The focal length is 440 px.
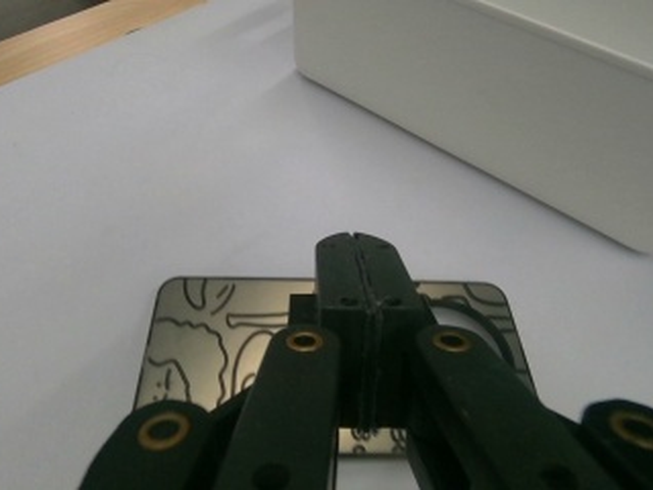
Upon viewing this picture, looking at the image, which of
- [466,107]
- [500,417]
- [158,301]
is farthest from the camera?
[466,107]

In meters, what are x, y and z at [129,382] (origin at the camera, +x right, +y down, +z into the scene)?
(-0.083, 0.058, 0.183)

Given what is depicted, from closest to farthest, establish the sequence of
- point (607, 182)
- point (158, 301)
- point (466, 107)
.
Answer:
point (158, 301) → point (607, 182) → point (466, 107)

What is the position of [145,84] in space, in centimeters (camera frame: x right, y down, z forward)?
(-12.7, -11.2, 30.4)

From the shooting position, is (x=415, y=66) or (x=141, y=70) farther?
(x=141, y=70)

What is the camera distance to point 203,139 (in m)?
0.274

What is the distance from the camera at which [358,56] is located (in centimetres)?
27.3

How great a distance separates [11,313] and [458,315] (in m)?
0.206

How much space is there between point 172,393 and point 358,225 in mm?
127

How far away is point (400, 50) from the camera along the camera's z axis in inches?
9.89

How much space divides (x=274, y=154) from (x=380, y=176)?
2.60 inches

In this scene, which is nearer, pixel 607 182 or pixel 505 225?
pixel 607 182

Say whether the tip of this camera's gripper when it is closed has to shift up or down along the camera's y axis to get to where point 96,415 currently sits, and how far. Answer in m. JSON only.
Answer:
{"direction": "down", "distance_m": 0.061}

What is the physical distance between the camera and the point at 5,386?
17.7 centimetres

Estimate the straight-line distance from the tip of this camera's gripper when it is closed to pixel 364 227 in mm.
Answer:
133

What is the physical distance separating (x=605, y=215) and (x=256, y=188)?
0.621 feet

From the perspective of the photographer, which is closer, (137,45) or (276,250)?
(276,250)

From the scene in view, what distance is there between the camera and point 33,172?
9.76 inches

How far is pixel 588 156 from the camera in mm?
225

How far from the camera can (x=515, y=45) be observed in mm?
213

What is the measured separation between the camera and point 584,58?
198 millimetres

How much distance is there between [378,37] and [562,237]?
0.501 feet

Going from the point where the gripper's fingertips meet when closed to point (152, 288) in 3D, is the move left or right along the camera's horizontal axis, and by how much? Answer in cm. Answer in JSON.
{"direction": "left", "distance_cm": 8.8}

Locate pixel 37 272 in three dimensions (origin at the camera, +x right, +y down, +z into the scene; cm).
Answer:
(-14.2, 1.4, 21.0)

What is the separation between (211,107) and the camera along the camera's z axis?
295 mm

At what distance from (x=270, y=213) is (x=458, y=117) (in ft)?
0.396

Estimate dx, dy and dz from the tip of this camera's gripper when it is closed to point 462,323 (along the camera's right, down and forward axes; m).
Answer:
(0.058, 0.029, 0.092)
